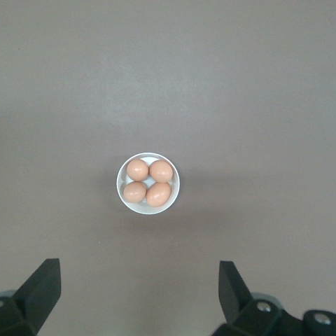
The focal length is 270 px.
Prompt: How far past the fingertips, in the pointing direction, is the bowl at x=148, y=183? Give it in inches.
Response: 14.8

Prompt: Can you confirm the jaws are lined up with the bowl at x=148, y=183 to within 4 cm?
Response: Yes

